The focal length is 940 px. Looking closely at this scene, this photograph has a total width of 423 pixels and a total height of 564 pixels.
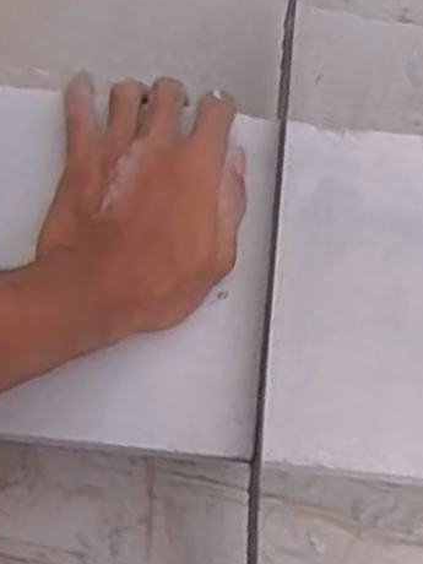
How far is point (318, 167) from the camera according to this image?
528 millimetres

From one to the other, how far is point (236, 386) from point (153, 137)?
0.452ft

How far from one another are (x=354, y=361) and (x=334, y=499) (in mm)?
101

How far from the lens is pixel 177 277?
47.1 centimetres

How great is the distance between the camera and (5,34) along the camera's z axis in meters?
0.616

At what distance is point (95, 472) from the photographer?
0.549 metres

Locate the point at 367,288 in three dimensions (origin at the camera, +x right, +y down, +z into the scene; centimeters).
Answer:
(8.4, 0.4, 51.3)

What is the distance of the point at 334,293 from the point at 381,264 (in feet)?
0.104

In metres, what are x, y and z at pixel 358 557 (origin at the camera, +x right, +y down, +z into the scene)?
(0.086, 0.161, 0.551)

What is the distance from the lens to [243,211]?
1.680 ft

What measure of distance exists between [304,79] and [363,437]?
239 millimetres

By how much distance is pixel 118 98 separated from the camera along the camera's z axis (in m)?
0.512

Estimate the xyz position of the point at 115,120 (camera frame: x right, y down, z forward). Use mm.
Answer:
(-52, -86, 501)

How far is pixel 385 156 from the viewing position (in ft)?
1.757

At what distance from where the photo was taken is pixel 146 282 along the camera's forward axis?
46.3cm

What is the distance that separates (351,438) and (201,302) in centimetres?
10.7

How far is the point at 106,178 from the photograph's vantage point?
1.586 feet

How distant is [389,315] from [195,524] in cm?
16.8
